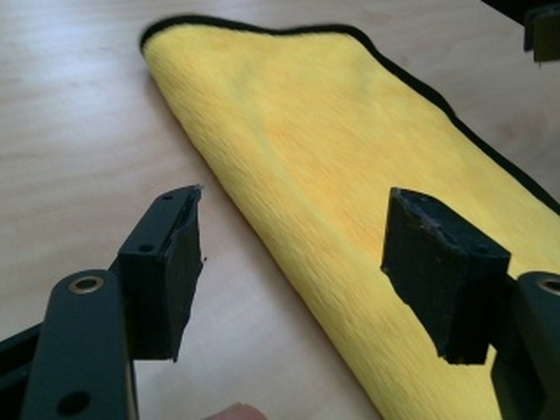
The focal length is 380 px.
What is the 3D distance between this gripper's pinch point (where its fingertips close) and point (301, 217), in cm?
6.7

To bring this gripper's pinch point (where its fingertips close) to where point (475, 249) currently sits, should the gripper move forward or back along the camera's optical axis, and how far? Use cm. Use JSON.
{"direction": "back", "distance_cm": 3.7}

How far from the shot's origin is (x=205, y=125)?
0.201m

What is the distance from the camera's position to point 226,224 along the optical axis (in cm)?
18.3

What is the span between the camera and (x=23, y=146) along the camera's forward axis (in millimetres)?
181

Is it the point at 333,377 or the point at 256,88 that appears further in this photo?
the point at 256,88

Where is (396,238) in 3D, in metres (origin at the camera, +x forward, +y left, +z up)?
(0.101, -0.030, -0.008)

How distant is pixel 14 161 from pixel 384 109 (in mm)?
229

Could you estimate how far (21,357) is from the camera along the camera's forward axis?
0.196ft

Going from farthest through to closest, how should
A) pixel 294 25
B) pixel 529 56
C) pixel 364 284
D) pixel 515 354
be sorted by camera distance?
pixel 529 56, pixel 294 25, pixel 364 284, pixel 515 354

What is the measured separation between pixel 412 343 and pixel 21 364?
13.4cm

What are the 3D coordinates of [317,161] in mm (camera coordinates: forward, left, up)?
(220, -21, 28)

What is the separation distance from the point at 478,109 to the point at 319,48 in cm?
13.4

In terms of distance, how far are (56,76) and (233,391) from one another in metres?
0.203

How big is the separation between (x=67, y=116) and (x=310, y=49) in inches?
7.18

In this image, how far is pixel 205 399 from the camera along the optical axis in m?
0.134

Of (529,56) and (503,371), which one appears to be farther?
(529,56)

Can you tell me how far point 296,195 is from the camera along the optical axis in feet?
0.619

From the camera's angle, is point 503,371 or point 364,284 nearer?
point 503,371

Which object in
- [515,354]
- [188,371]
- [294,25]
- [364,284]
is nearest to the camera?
[515,354]

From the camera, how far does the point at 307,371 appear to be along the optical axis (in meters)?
0.150

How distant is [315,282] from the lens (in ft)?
0.532

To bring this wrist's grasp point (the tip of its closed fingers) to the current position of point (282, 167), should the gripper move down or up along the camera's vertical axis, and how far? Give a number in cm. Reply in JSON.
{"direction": "up", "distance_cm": 2.5}

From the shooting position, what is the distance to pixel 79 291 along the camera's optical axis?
6.4cm

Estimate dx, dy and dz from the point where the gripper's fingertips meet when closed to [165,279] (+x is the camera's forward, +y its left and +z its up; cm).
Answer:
(-4.3, 2.4, -1.1)

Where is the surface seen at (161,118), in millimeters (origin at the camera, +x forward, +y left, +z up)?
(217, 69, 53)
